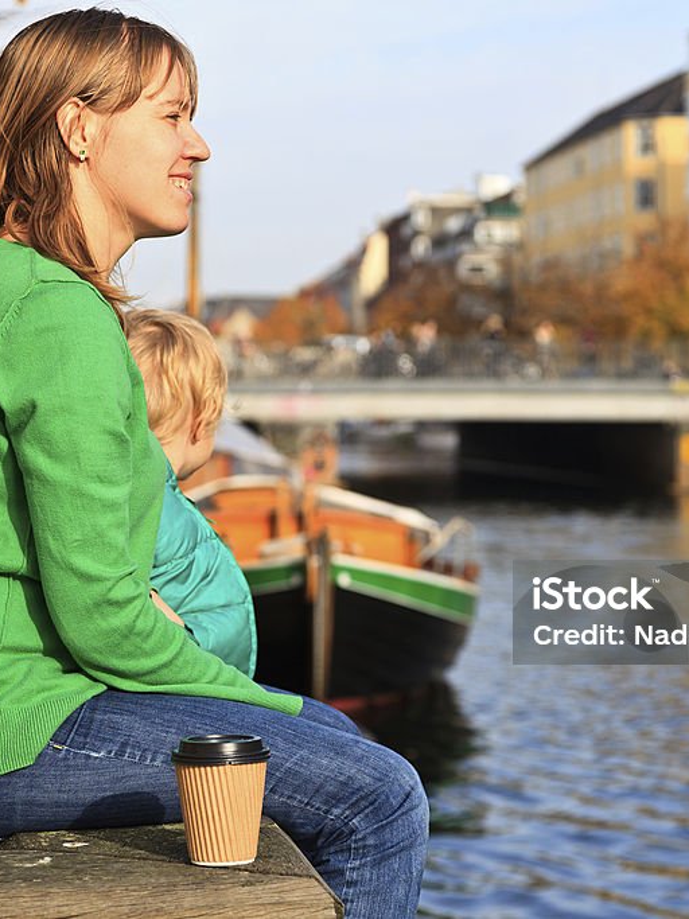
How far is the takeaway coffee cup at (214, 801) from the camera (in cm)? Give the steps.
Edge pixels: (220, 734), (220, 867)
Physical size ~ 17.3 cm
Apparent size = 867 - 734 = 133 px
Focal length ~ 2110 px
Distance = focal length * physical size / apparent size = 2110 * 17.3 / 133 = 274.5 cm
